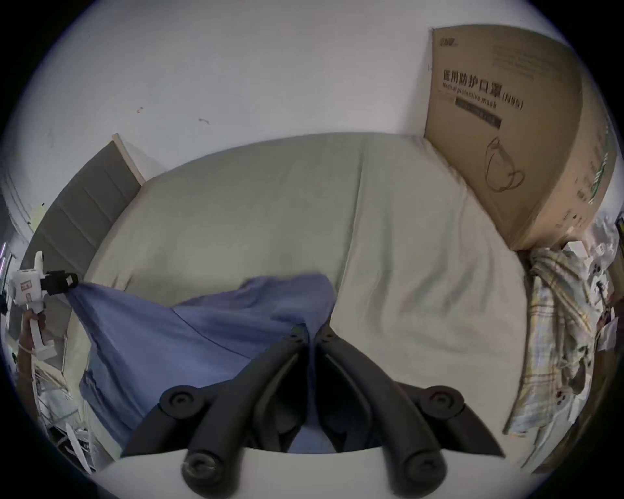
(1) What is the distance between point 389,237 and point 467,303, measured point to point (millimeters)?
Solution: 177 mm
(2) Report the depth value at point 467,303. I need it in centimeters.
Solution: 21.7 cm
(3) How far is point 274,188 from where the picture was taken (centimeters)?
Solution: 43.3 cm
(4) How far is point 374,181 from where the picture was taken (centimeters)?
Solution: 40.4 cm
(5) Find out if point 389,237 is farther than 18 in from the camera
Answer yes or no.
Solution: no
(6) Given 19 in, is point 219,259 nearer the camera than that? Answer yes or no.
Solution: yes
